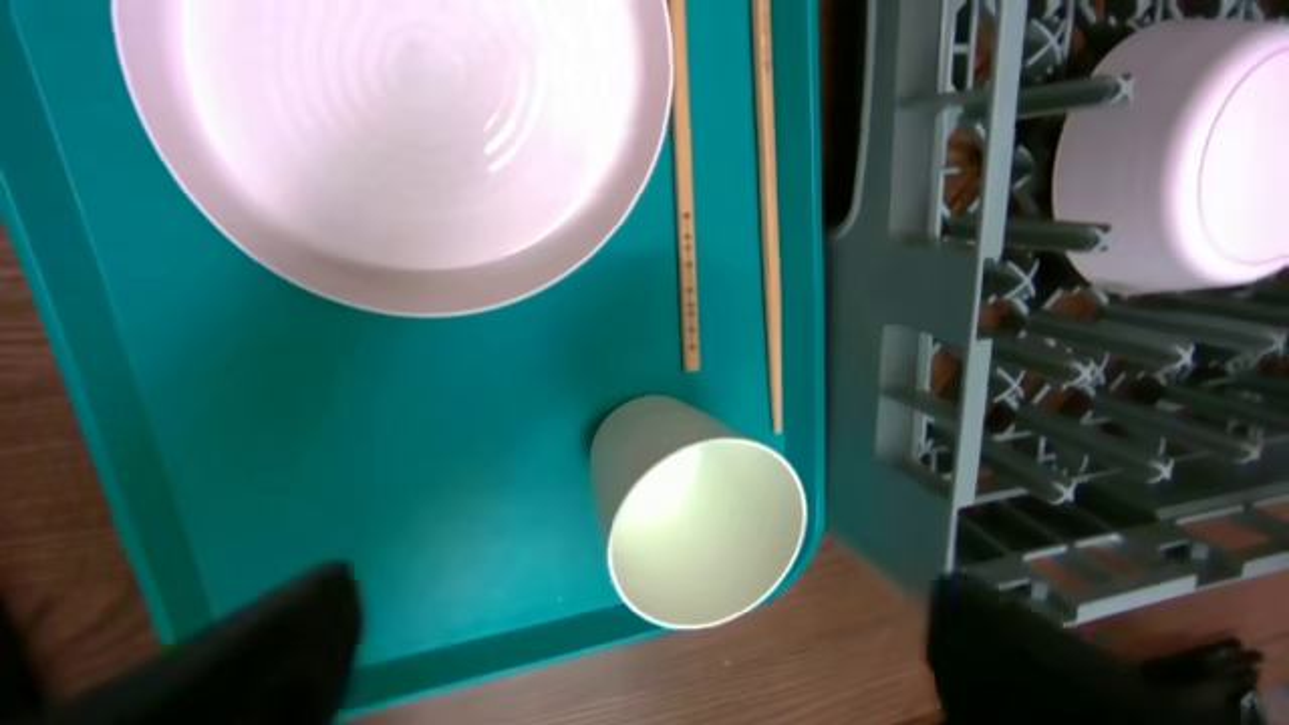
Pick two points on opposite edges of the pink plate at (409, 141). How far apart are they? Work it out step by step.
Physical size ≈ 17.2 cm
Edges: (162, 158), (655, 158)
Size in the image = 655 - 162 = 493 px
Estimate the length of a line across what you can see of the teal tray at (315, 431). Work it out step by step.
Physical size ≈ 30.4 cm
Edges: (57, 356), (822, 356)
Size in the image = 822 - 57 = 765 px
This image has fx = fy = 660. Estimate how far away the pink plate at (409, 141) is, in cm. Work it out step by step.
Distance from the camera = focal length · physical size / size in the image = 660 · 17.2 / 493 = 23.0 cm
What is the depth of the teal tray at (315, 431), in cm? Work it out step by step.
Distance from the camera = focal length · physical size / size in the image = 660 · 30.4 / 765 = 26.2 cm
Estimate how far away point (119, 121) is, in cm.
22.9
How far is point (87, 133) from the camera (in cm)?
22.8
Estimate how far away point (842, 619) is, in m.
0.376
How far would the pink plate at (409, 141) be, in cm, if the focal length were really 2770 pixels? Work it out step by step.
Distance from the camera = focal length · physical size / size in the image = 2770 · 17.2 / 493 = 96.6 cm
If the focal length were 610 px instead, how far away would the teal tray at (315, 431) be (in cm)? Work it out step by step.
Distance from the camera = focal length · physical size / size in the image = 610 · 30.4 / 765 = 24.2 cm
